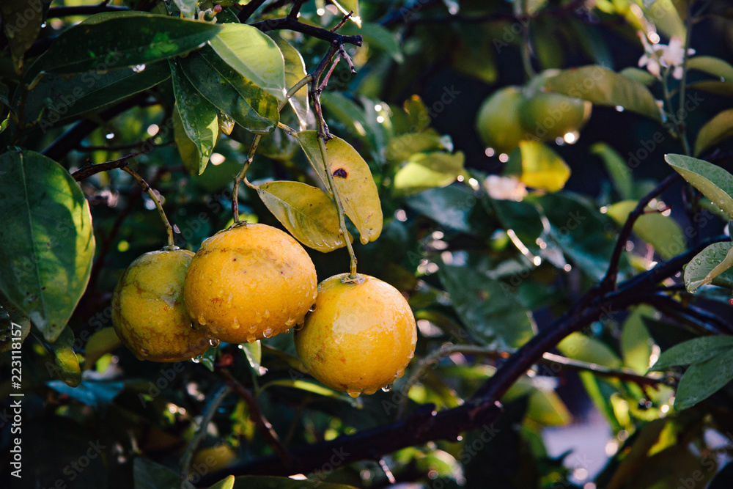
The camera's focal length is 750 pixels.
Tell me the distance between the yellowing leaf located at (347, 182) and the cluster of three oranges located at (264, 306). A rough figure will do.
The yellowing leaf located at (347, 182) and the cluster of three oranges located at (264, 306) sit about 9 centimeters from each other.
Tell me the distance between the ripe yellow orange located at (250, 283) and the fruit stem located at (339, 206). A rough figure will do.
The ripe yellow orange located at (250, 283) and the fruit stem located at (339, 206) sit about 6 centimeters from each other.
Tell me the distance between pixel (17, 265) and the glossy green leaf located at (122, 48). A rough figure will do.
Pixel (17, 265) and the glossy green leaf located at (122, 48) sit about 12 centimeters from each other.
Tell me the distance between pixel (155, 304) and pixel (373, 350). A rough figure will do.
Pixel (155, 304) and pixel (373, 350) sit about 13 centimeters from each other.
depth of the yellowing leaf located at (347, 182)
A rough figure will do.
Along the camera's viewing axis, the yellowing leaf located at (347, 182) is 44 centimeters out.
